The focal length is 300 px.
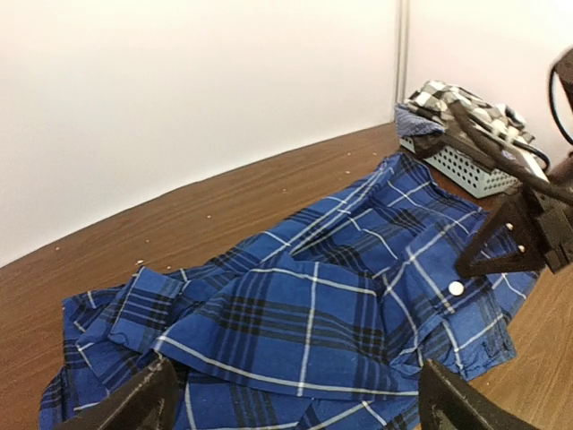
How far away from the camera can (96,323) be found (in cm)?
26.2

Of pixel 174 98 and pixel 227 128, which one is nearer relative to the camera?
pixel 174 98

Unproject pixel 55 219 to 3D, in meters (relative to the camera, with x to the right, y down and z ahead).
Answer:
(-0.479, -0.009, 0.478)

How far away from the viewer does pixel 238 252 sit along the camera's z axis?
376 millimetres

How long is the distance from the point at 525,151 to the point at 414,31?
0.710 metres

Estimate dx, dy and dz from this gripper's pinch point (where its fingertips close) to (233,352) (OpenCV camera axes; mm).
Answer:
(-54, 58, 149)

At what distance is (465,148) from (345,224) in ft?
0.848

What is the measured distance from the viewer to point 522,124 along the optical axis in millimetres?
488

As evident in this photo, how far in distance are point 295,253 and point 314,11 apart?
1.779 ft

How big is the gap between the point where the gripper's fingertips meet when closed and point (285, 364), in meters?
0.162

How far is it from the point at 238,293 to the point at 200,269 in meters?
0.098

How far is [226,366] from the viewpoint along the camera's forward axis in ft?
0.762

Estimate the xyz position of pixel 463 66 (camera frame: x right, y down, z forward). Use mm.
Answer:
(430, -399, 611)

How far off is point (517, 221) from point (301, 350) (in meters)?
0.211

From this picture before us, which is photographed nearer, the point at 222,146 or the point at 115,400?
the point at 115,400

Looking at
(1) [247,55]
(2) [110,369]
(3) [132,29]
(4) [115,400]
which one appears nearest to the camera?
(4) [115,400]

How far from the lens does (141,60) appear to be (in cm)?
44.0

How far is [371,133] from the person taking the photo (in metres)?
0.749

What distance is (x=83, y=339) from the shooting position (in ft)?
0.815

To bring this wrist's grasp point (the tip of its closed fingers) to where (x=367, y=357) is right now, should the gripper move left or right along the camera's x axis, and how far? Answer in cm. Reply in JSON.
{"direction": "right", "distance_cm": 6.6}

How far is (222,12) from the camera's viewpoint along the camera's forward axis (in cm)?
46.8

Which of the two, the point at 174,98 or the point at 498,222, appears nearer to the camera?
the point at 498,222

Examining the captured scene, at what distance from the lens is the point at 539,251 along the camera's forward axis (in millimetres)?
180

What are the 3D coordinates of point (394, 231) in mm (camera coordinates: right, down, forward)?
(141, 10, 407)

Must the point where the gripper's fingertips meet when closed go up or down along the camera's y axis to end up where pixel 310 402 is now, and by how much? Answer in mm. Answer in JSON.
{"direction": "down", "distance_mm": 97}

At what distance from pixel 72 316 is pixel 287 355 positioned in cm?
25.4

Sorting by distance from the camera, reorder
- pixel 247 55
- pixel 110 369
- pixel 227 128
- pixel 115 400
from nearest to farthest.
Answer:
pixel 115 400
pixel 110 369
pixel 247 55
pixel 227 128
